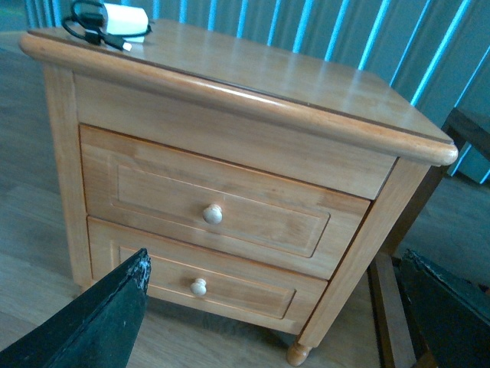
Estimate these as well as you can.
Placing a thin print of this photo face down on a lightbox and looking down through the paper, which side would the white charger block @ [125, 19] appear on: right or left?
right

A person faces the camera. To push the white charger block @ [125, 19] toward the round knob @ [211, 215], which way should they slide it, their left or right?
left

